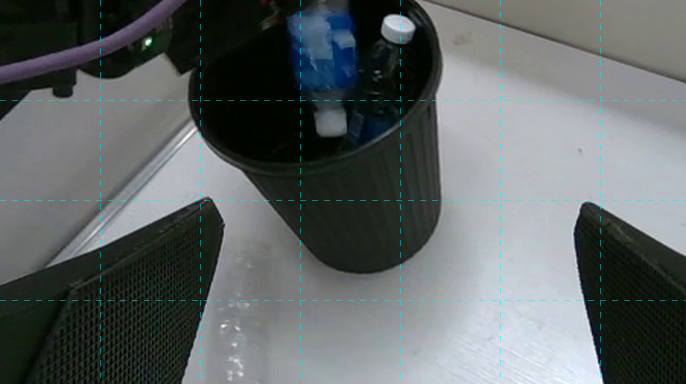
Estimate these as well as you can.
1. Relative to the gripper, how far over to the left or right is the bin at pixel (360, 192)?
Left by 4.9 cm.
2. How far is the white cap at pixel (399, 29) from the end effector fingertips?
Around 43.8 cm.
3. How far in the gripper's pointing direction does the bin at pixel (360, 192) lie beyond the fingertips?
Around 22.5 cm.
